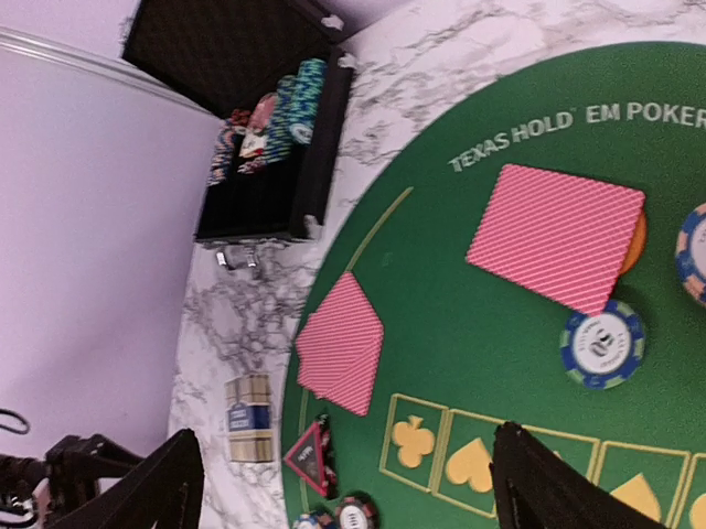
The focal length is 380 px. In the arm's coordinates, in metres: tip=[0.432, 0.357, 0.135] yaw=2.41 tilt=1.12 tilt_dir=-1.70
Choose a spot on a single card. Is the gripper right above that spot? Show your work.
Single card: pixel (557, 234)
Where the gripper would land: (525, 419)
Offset right in the picture ≈ 0.033 m
Offset up in the picture ≈ 0.089 m
Picture right, in the arm's axes = (cos(yaw), sin(yaw)) = (cos(2.41), sin(2.41)) = (-0.744, 0.668)
Picture up, in the arm's axes = (-sin(yaw), cos(yaw)) = (-0.668, -0.744)
Move = offset right × picture right + offset up × picture up = 0.033 × (-0.744, 0.668) + 0.089 × (-0.668, -0.744) = (-0.084, -0.044) m
Goal = tip + move = (0.432, 0.357) + (-0.084, -0.044) = (0.348, 0.313) m
Distance to move = √((-0.084)² + (-0.044)²) = 0.095 m
Lined up (within 0.02 m)? 0.095 ≥ 0.02, so no
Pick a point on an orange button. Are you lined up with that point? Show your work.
Orange button: pixel (634, 244)
Where the gripper would land: (525, 419)
Offset right in the picture ≈ 0.071 m
Offset up in the picture ≈ 0.071 m
Picture right, in the arm's axes = (cos(yaw), sin(yaw)) = (cos(2.41), sin(2.41)) = (-0.744, 0.668)
Picture up, in the arm's axes = (-sin(yaw), cos(yaw)) = (-0.668, -0.744)
Move = offset right × picture right + offset up × picture up = 0.071 × (-0.744, 0.668) + 0.071 × (-0.668, -0.744) = (-0.100, -0.005) m
Goal = tip + move = (0.432, 0.357) + (-0.100, -0.005) = (0.332, 0.352) m
Distance to move = √((-0.100)² + (-0.005)²) = 0.100 m
Lined up (within 0.02 m)? 0.100 ≥ 0.02, so no
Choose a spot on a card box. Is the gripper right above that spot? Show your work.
Card box: pixel (249, 419)
Where the gripper would land: (525, 419)
Offset right in the picture ≈ -0.255 m
Offset up in the picture ≈ 0.000 m
Picture right, in the arm's axes = (cos(yaw), sin(yaw)) = (cos(2.41), sin(2.41)) = (-0.744, 0.668)
Picture up, in the arm's axes = (-sin(yaw), cos(yaw)) = (-0.668, -0.744)
Move = offset right × picture right + offset up × picture up = -0.255 × (-0.744, 0.668) + 0.000 × (-0.668, -0.744) = (0.190, -0.170) m
Goal = tip + move = (0.432, 0.357) + (0.190, -0.170) = (0.622, 0.187) m
Distance to move = √(0.190² + (-0.170)²) = 0.255 m
Lined up (within 0.02 m)? 0.255 ≥ 0.02, so no
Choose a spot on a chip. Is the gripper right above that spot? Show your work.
Chip: pixel (602, 344)
Where the gripper would land: (525, 419)
Offset right in the picture ≈ 0.046 m
Offset up in the picture ≈ 0.030 m
Picture right, in the arm's axes = (cos(yaw), sin(yaw)) = (cos(2.41), sin(2.41)) = (-0.744, 0.668)
Picture up, in the arm's axes = (-sin(yaw), cos(yaw)) = (-0.668, -0.744)
Move = offset right × picture right + offset up × picture up = 0.046 × (-0.744, 0.668) + 0.030 × (-0.668, -0.744) = (-0.054, 0.008) m
Goal = tip + move = (0.432, 0.357) + (-0.054, 0.008) = (0.378, 0.365) m
Distance to move = √((-0.054)² + 0.008²) = 0.055 m
Lined up (within 0.02 m)? 0.055 ≥ 0.02, so no
